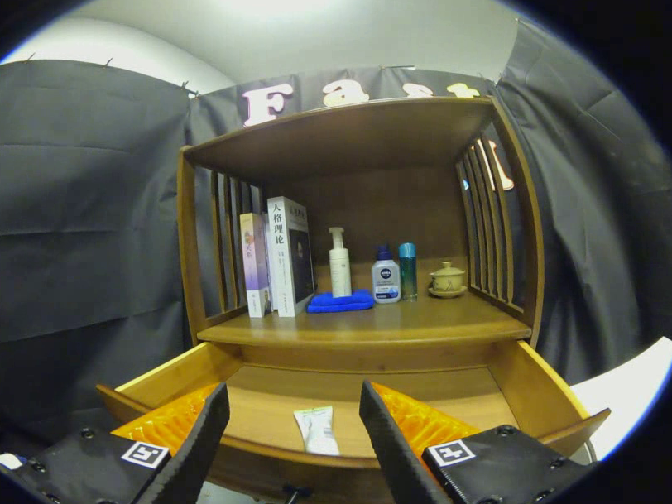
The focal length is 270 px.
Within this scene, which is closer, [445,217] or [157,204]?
[445,217]

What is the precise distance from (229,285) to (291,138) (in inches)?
14.32

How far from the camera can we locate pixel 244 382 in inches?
15.77

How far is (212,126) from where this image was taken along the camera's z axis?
119.8 cm

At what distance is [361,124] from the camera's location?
16.53 inches

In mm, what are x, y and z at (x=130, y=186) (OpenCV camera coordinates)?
(-765, -319, 792)

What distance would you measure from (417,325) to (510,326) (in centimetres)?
14.4

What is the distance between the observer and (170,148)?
1.015m

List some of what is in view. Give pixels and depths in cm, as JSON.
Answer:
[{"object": "cabinet", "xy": [358, 219], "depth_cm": 68.5}, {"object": "open drawer", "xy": [276, 400], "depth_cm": 34.3}, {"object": "countertop", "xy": [366, 323], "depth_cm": 42.0}]

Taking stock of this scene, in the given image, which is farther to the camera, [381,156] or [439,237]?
[439,237]

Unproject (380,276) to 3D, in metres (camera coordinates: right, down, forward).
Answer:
(0.093, 0.058, 0.558)

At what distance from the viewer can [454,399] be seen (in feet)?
1.022

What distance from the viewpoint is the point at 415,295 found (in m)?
0.565

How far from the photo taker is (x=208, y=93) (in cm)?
123.1

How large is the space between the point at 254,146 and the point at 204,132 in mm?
1014

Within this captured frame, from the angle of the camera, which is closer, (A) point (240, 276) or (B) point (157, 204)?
(A) point (240, 276)

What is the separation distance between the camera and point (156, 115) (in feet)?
3.108

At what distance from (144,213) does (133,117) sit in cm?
57.1
